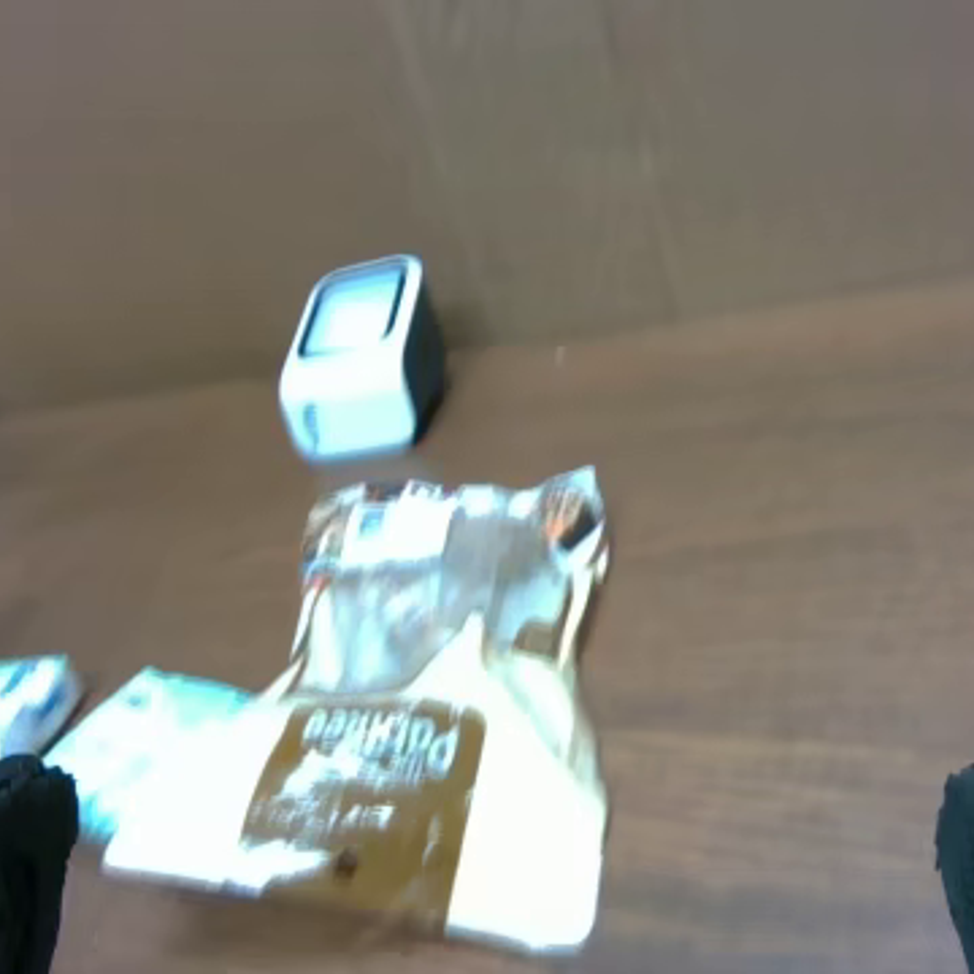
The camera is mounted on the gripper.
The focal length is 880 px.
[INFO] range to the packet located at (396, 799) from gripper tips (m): 0.197
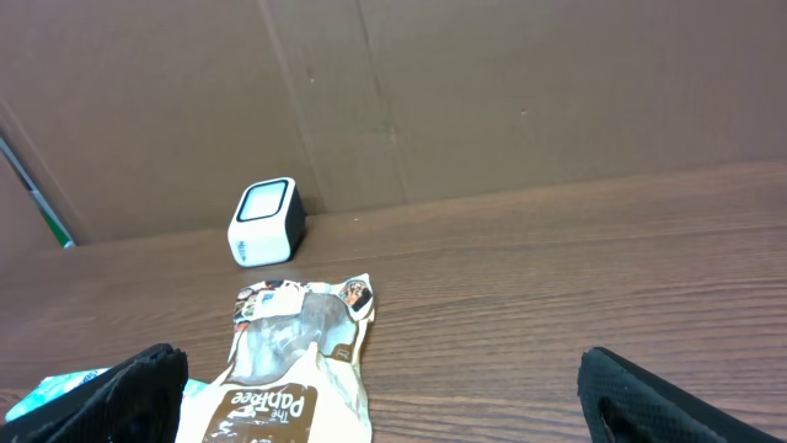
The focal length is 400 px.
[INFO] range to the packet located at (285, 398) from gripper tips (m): 0.226
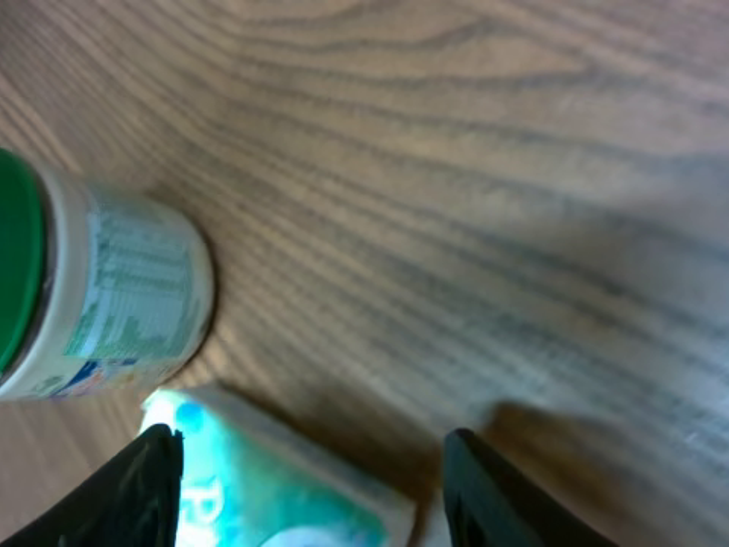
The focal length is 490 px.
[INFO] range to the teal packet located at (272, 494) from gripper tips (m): 0.024
